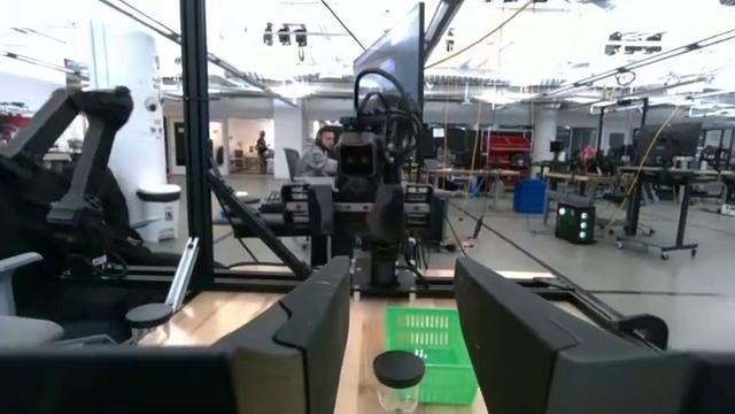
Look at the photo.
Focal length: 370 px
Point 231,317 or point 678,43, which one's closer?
point 231,317
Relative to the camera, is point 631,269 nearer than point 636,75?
Yes.
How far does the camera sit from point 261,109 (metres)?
4.95
